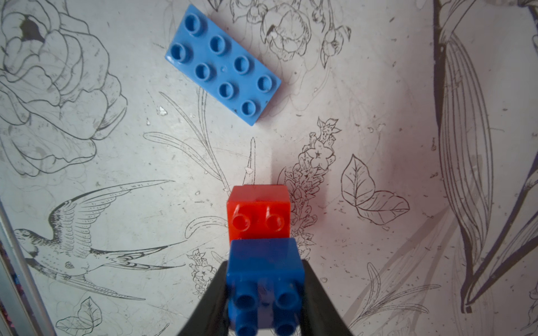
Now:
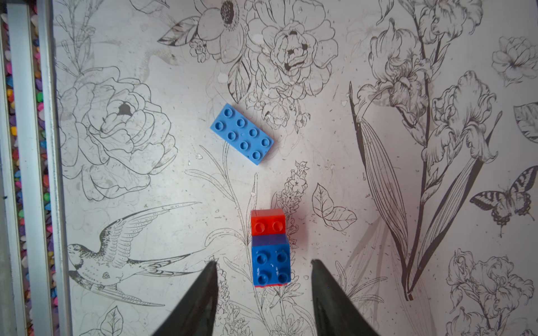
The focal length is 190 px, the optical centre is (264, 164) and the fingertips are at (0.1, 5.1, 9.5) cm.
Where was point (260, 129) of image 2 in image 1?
[255, 59]
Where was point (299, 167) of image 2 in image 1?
[324, 128]
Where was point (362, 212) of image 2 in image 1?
[420, 200]
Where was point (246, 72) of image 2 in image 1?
out of view
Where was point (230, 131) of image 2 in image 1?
[200, 63]
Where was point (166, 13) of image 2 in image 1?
out of view
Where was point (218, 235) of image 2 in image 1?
[201, 224]
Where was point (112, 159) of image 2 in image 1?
[35, 116]
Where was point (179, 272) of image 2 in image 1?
[157, 266]
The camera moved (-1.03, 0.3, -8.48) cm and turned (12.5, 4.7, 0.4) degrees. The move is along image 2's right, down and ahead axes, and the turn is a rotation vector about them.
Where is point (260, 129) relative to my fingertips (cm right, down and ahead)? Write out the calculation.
Same point in image 1: (255, 59)
Lens distortion: small
Corrected for the turn = (255, 59) rotated by (-12.5, -4.7, -0.4) degrees = (240, 108)
Parallax in y = 108 - 129 = -21 px
Pixels from centre = 108 - 164 = -56 px
Depth = (focal length × move down - pixels from centre × move ahead) / parallax = (190 × 0.3 - (-56) × (-8.48)) / (-21) = (57 - 474.88) / (-21) = -417.88 / (-21) = 19.9 cm
Right of the camera ≈ -0.4 cm
Down from the camera ≈ -3.4 cm
From the fingertips = (right, down, depth) - fingertips = (-0.4, -3.4, 19.9) - (0.1, 5.1, 9.5) = (-0.5, -8.5, 10.4) cm
Would the fingertips close on that exact spot? no
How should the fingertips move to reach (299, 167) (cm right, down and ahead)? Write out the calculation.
Same point in image 1: (324, 128)
Lens distortion: small
Corrected for the turn = (324, 128) rotated by (-12.5, -4.7, -0.4) degrees = (306, 170)
Parallax in x = 306 - 299 = 7 px, too small to triangulate
Depth ≈ 22.8 cm
Right of the camera = (x - centre x) × depth / focal length = (299 - 264) × 22.8 / 190 = 4.2 cm
Down from the camera = (y - centre y) × depth / focal length = (167 - 164) × 22.8 / 190 = 0.4 cm
From the fingertips = (right, down, depth) - fingertips = (4.2, 0.4, 22.8) - (0.1, 5.1, 9.5) = (4.1, -4.7, 13.3) cm
Would the fingertips close on that exact spot? no
